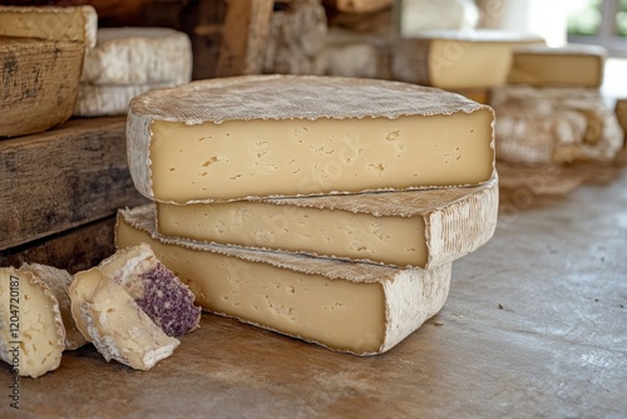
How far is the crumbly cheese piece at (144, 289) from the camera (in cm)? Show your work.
Opposite edges: (116, 251), (197, 328)
Real size ≈ 7.8 cm
Apparent size = √((197 - 116)² + (328 - 251)²) = 112 px
Focal length ≈ 990 px
Depth = focal length × real size / apparent size = 990 × 7.8 / 112 = 68.9 cm
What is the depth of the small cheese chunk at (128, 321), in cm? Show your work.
Opposite edges: (73, 276), (163, 359)
Real size ≈ 8.0 cm
Apparent size = √((163 - 73)² + (359 - 276)²) = 122 px
Depth = focal length × real size / apparent size = 990 × 8.0 / 122 = 64.9 cm
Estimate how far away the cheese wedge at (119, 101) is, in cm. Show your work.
Opposite edges: (79, 85), (176, 84)
Real size ≈ 8.7 cm
Apparent size = √((176 - 79)² + (85 - 84)²) = 97 px
Depth = focal length × real size / apparent size = 990 × 8.7 / 97 = 88.8 cm
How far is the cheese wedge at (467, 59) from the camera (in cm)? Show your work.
Opposite edges: (395, 43), (544, 43)
Real size ≈ 21.3 cm
Apparent size = 544 - 395 = 149 px
Depth = focal length × real size / apparent size = 990 × 21.3 / 149 = 141.5 cm
